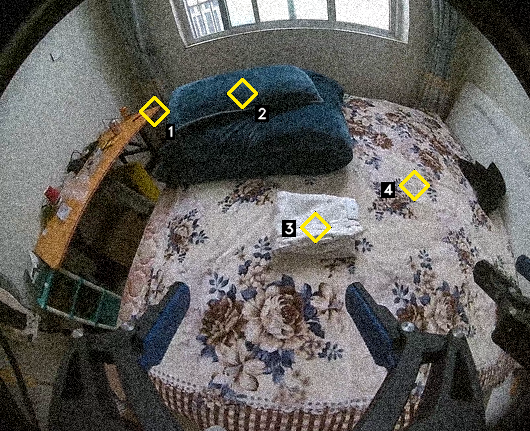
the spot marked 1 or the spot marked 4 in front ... The spot marked 4
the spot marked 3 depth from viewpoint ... 59.6 cm
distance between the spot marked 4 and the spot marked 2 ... 82.4 cm
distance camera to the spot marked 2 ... 71.6 cm
